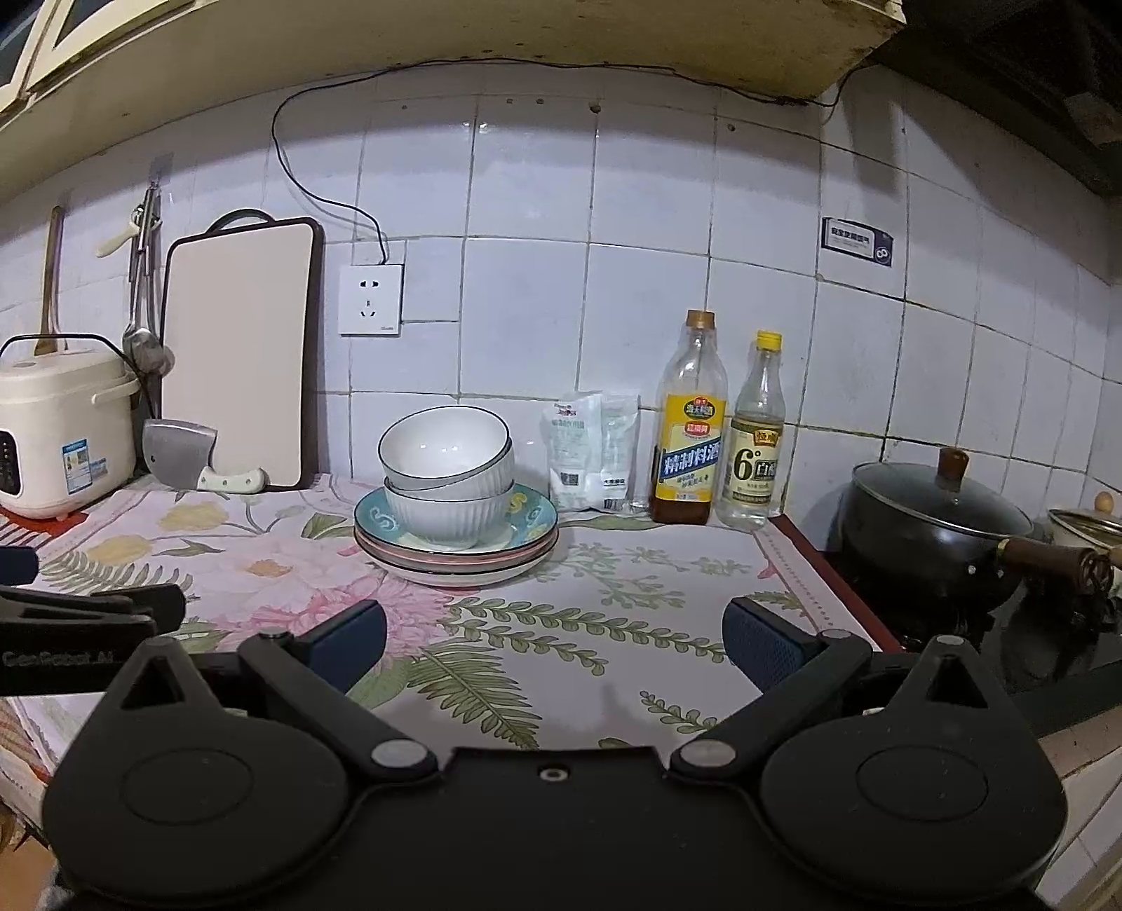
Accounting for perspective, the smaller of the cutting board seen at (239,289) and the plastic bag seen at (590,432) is the plastic bag.
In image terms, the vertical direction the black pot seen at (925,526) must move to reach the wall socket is up.
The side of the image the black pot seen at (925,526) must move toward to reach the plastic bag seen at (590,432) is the left.
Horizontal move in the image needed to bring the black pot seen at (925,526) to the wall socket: left.
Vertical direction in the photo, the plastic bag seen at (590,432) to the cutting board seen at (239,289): up.
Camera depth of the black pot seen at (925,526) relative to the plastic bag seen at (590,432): closer.
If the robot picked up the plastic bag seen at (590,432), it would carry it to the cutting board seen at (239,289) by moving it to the left in the frame.
